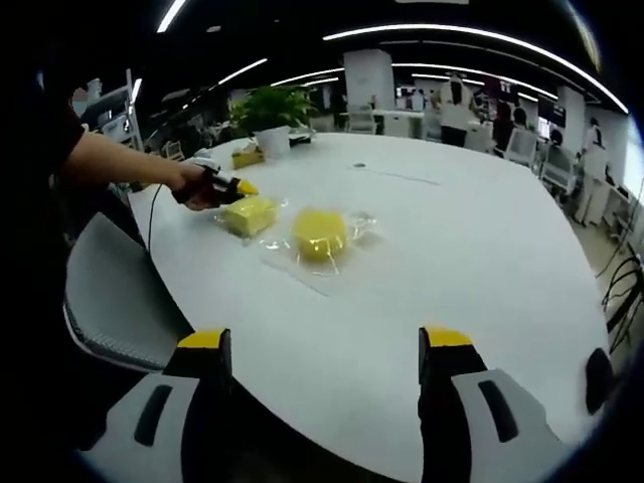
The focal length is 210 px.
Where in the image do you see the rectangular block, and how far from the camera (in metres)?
(249, 214), 0.359 metres

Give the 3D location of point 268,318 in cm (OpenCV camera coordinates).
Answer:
(-6.4, 9.3, 22.9)

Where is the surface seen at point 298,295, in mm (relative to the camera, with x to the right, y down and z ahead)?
(-31, 70, 254)

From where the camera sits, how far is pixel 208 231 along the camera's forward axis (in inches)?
15.98

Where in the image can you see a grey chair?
[115,302]

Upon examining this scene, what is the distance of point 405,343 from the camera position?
0.184 meters

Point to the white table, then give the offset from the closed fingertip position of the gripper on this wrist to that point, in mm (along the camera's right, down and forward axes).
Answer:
(443, 253), offset (166, -33, 153)

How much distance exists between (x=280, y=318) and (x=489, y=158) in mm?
1023

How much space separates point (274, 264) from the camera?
30.5cm

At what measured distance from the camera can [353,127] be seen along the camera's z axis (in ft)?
10.320

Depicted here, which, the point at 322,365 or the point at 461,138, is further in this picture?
the point at 461,138

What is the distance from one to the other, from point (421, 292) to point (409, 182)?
0.346 meters

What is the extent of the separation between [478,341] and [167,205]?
0.865 m

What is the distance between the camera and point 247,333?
0.212m

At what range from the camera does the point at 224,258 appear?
329 mm

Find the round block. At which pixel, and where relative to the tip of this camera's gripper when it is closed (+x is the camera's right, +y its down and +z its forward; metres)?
[319, 233], offset (-0.017, -0.061, 0.163)

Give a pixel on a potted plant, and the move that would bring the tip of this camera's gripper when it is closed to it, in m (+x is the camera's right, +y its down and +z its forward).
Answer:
(270,109), offset (-0.224, -0.570, 0.591)

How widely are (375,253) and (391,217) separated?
0.103 metres

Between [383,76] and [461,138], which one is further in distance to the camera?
[383,76]

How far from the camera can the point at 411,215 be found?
37.1 cm

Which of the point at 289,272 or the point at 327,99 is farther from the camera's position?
the point at 327,99

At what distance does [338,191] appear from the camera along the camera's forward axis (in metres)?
0.485
